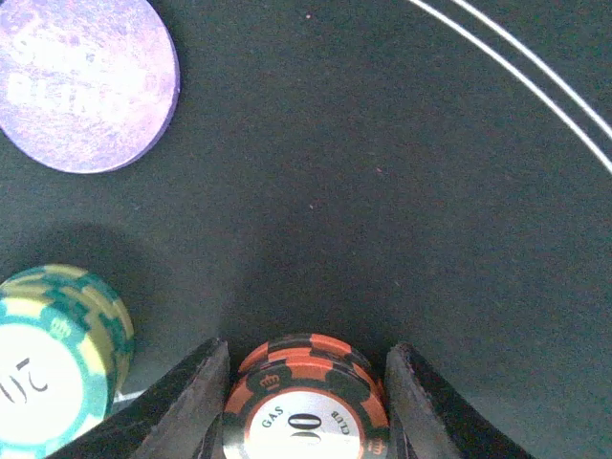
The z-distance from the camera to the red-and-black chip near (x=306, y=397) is 3.3 inches.
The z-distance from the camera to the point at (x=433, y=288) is 3.7 inches.
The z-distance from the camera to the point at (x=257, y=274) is 3.7 inches.
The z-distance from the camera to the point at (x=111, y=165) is 3.5 inches.
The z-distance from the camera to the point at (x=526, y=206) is 3.5 inches.
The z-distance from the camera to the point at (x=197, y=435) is 2.9 inches.
